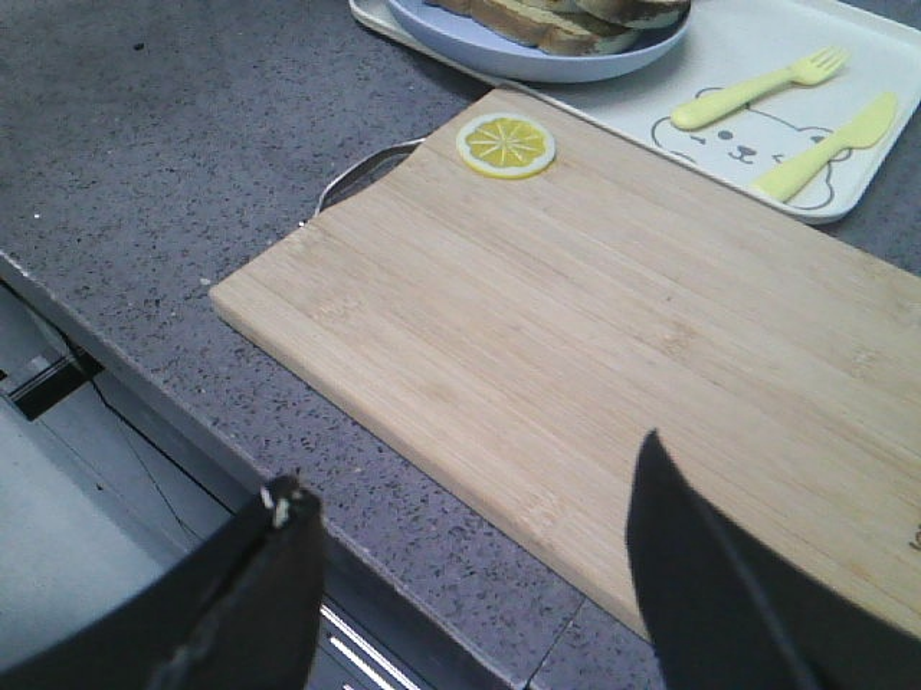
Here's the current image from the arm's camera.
(1) Find the gripper displacement, left-right and up-down in the camera view, that aligns it with the shallow light blue plate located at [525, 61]. I need it in meters. Number only. Use signs: + is right and down.
Solution: +0.037, -0.071
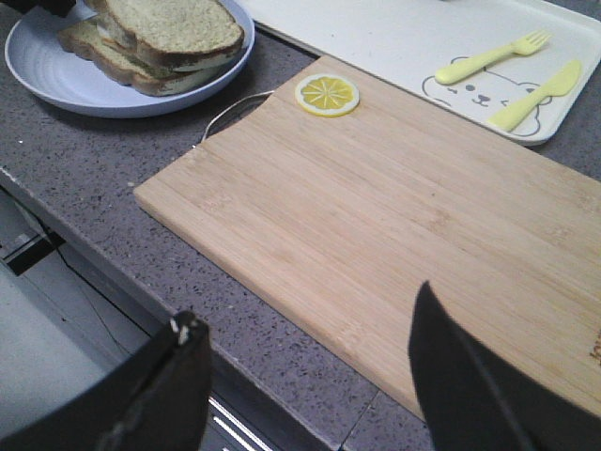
(2) Find the gripper displacement, left-right and up-down in the camera view, that aligns it with the shallow light blue plate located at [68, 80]. I need it in meters. Number only. Positive means right and down.
Solution: -0.219, -0.036
